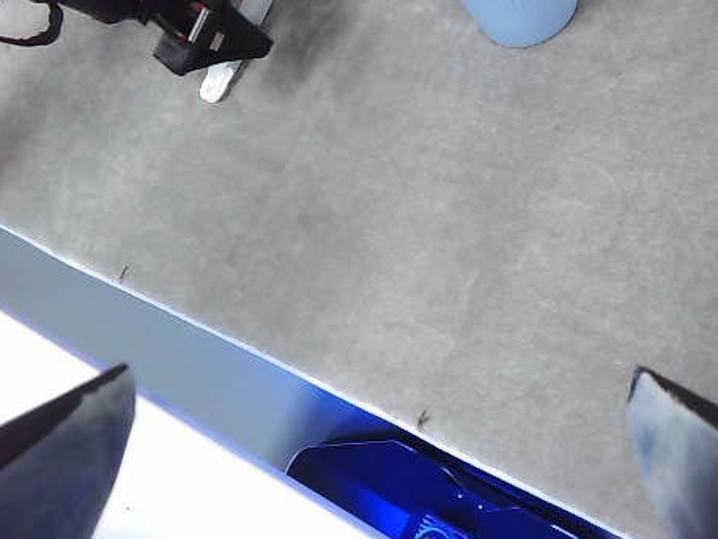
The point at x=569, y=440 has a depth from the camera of 31.7 centimeters.
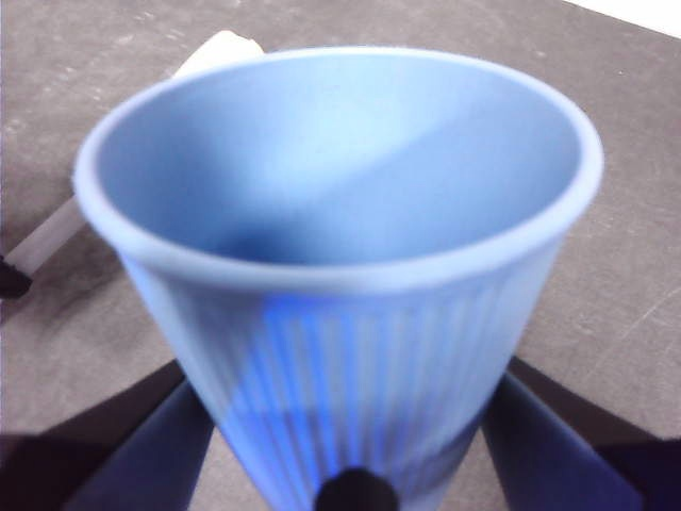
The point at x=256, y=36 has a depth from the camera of 48.2 centimeters.
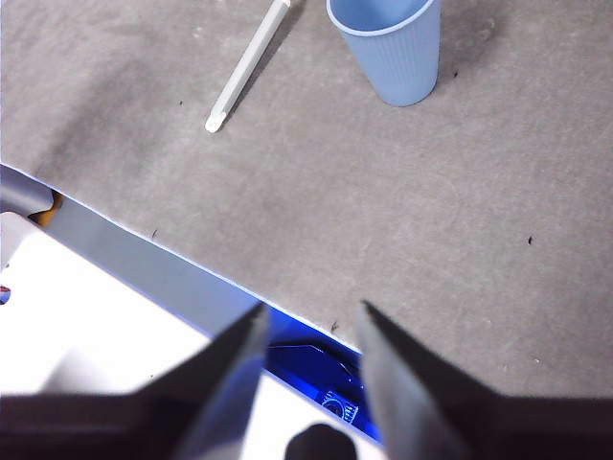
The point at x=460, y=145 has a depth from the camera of 36.2 centimeters.
